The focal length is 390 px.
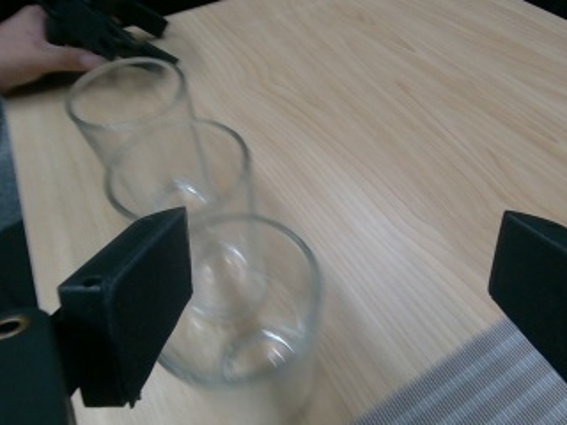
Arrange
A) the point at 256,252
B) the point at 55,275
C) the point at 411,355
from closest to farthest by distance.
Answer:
the point at 256,252 → the point at 411,355 → the point at 55,275

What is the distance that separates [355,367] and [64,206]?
0.249 meters

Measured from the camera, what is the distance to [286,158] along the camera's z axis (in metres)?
0.326

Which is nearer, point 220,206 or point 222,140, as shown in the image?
point 220,206

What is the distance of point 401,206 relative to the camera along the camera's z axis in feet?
0.941

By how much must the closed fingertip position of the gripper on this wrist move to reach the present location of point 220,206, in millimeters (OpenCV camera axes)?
(-40, -9, 45)

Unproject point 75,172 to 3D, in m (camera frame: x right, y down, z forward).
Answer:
(-0.174, -0.034, 0.331)

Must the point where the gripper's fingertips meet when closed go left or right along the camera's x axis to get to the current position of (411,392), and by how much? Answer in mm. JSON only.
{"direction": "right", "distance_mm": 56}

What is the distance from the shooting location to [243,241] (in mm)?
179

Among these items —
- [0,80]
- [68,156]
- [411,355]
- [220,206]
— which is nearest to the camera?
[220,206]

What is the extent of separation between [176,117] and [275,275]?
9.6cm

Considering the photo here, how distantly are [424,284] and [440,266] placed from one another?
1.8 cm

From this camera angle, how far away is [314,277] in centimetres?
13.5

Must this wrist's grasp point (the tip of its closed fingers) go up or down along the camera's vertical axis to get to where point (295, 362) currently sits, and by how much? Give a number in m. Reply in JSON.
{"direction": "down", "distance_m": 0.042}

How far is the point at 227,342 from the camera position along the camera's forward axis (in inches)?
9.08

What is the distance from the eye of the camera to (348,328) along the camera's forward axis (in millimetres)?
232

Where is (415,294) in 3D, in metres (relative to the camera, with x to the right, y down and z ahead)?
(0.085, 0.053, 0.242)

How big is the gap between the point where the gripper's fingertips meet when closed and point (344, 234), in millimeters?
166

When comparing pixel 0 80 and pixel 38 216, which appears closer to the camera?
pixel 38 216

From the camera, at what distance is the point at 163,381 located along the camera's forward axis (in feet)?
0.724

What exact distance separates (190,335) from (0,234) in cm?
21.4

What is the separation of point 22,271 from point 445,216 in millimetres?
327

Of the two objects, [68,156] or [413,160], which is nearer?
[413,160]

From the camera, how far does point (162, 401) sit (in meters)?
0.214

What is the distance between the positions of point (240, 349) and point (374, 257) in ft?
0.349

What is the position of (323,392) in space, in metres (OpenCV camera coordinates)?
(0.022, 0.099, 0.211)

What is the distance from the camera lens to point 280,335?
230 mm
